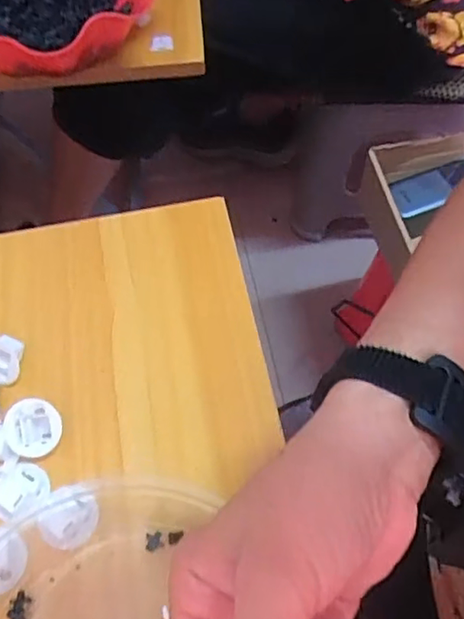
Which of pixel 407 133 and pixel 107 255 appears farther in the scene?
pixel 407 133

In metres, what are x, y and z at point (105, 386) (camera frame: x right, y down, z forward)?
(-0.080, 0.049, 0.367)

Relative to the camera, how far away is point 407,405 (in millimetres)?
224

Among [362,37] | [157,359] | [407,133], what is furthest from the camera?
[407,133]

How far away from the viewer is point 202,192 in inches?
47.32

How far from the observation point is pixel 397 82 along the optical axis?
0.753m

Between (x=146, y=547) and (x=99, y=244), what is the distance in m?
0.213

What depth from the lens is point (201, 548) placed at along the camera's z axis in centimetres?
21.4

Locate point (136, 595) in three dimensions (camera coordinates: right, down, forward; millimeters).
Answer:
(-50, 148, 301)

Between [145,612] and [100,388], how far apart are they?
13.1 centimetres

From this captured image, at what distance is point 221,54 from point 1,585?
0.628m

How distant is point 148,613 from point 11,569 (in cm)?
7.7

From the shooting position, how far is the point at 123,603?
0.986 feet

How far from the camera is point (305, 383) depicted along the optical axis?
91.6 centimetres

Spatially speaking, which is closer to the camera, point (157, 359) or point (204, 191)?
point (157, 359)

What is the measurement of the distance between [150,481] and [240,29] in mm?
628

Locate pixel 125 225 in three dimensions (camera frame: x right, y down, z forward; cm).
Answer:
(-8.0, -6.3, 43.3)

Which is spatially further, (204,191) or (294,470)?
(204,191)

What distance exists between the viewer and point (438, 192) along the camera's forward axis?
26.47 inches

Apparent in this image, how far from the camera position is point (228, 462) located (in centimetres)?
34.6

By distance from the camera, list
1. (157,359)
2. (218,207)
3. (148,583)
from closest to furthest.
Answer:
(148,583)
(157,359)
(218,207)

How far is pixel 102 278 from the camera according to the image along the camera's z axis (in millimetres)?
409

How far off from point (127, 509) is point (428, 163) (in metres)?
0.588
